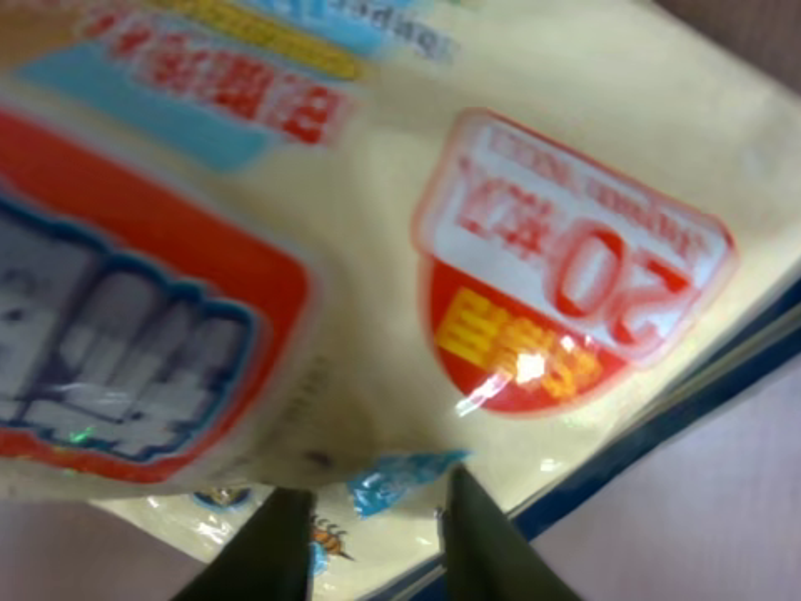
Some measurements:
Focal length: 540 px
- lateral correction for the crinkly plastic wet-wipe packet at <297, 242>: left: 1.2 cm
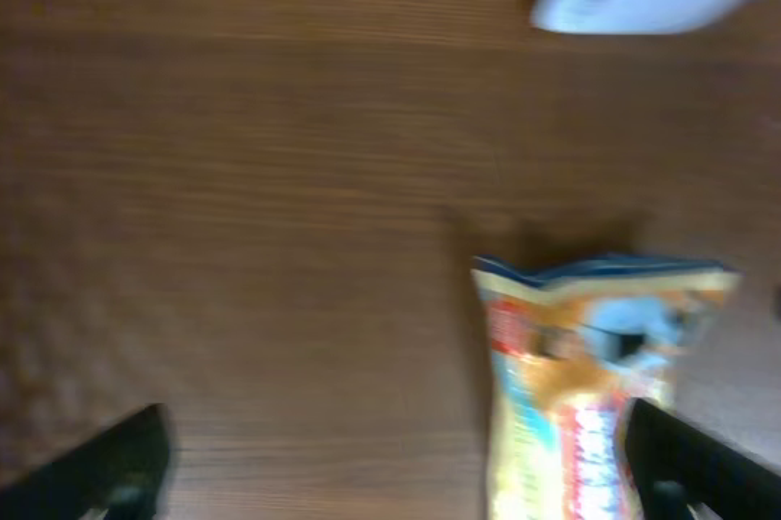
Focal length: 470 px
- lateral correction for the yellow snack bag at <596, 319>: right: 10.2 cm
